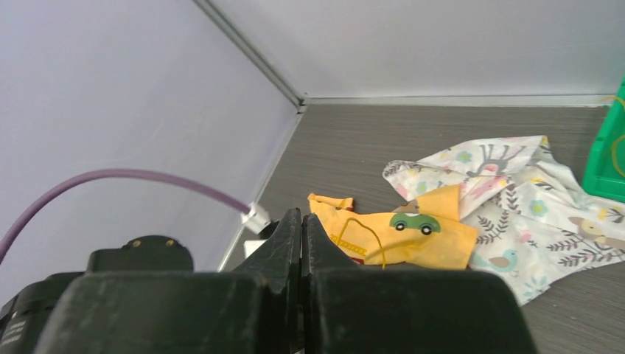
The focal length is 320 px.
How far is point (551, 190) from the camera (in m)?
0.46
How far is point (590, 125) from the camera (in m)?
0.50
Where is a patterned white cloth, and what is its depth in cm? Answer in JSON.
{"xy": [550, 228], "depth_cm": 45.9}
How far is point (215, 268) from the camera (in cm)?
88.1
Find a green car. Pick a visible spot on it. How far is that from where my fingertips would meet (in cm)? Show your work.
Where the fingertips would meet: at (302, 219), depth ≈ 14.9 cm
Green car: at (404, 221), depth ≈ 56.8 cm
Ahead = object depth - fingertip depth = 56.8 - 14.9 = 41.9 cm
Right of the fingertips ≈ 17.5 cm
Down from the fingertips ≈ 5.4 cm
Total distance = √(ahead² + right² + down²) = √(41.9² + 17.5² + 5.4²) = 45.7 cm
